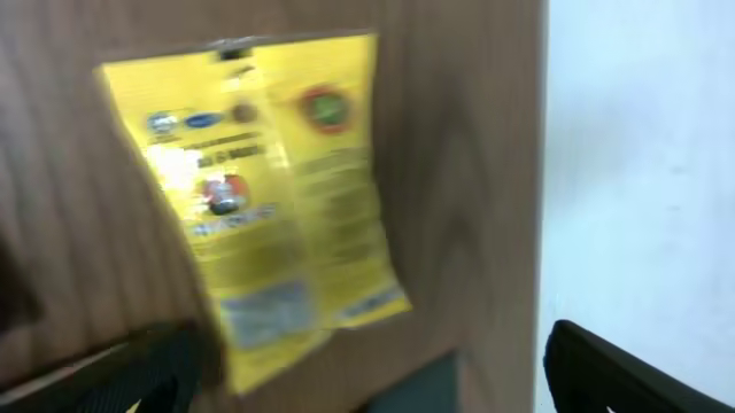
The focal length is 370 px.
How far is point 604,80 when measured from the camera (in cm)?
28.6

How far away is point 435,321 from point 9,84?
281 mm

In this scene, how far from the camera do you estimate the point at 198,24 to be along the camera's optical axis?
167 mm

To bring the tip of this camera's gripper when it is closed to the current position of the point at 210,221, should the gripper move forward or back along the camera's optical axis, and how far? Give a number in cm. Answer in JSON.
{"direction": "forward", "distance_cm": 7.0}

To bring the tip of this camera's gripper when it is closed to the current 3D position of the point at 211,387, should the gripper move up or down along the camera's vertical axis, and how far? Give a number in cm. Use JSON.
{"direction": "down", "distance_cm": 6.9}

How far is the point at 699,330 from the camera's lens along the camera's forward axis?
283mm

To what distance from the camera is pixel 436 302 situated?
0.29 m

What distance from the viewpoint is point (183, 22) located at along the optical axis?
0.536 feet

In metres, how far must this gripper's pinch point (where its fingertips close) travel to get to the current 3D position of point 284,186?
0.10

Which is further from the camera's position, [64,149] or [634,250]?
[634,250]

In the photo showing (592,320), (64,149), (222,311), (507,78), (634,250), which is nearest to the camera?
(64,149)

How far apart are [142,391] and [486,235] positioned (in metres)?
0.27

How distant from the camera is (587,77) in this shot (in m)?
0.29

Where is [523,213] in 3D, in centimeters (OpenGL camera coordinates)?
(13.3, -0.6, -32.3)

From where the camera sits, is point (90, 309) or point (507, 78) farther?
point (507, 78)

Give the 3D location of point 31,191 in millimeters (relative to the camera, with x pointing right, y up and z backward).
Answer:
(-138, 7, -150)

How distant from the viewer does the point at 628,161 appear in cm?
29.0

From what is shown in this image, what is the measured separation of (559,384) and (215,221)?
14.3cm

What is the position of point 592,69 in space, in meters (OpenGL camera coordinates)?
(0.173, 0.108, -0.289)

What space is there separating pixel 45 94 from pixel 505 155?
27.8 centimetres

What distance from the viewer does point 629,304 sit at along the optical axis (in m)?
0.32

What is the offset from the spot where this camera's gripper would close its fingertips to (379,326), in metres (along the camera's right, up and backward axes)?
(0.007, -0.051, -0.171)

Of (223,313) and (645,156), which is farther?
(645,156)

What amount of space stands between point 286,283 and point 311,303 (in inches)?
0.77

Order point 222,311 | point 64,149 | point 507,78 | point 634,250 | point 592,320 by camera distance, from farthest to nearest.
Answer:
point 592,320
point 634,250
point 507,78
point 222,311
point 64,149

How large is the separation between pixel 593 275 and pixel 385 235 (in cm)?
21.3

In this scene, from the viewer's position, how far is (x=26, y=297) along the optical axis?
157 mm
